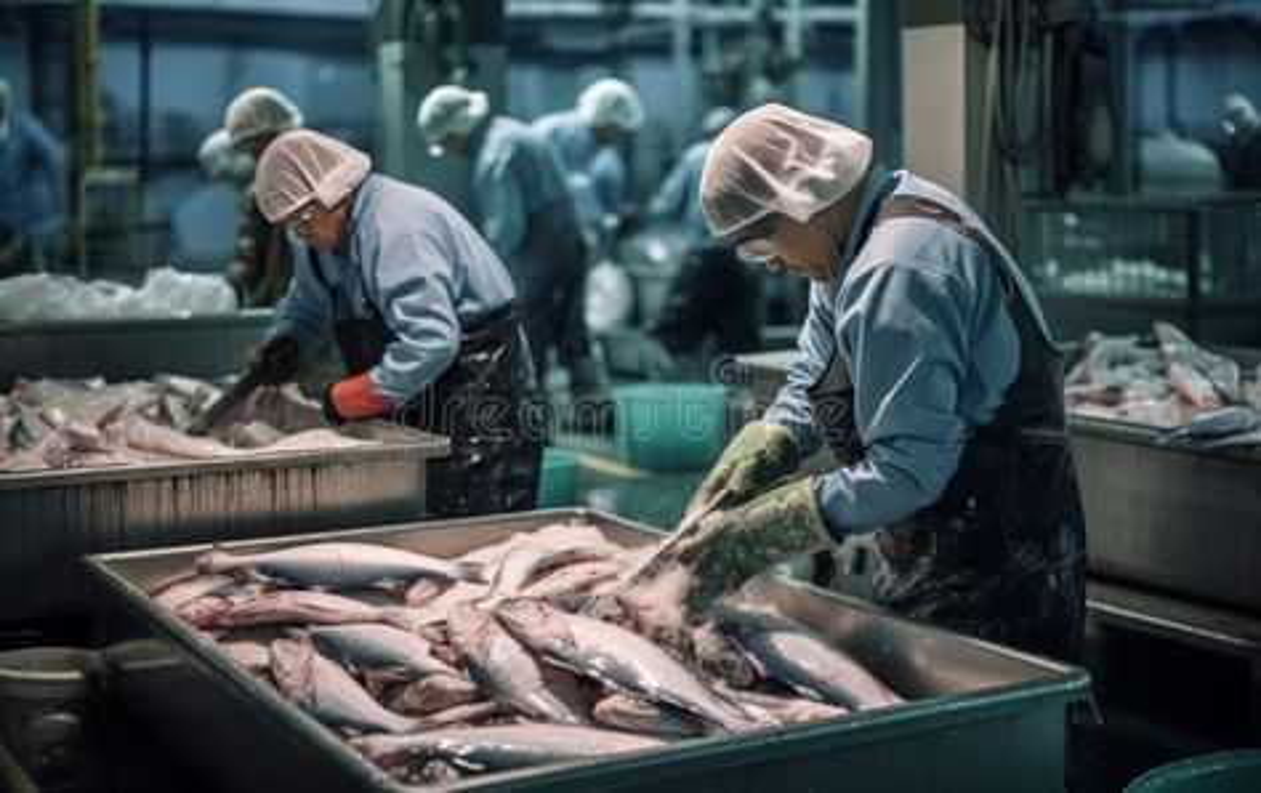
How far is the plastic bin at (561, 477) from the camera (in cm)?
770.9
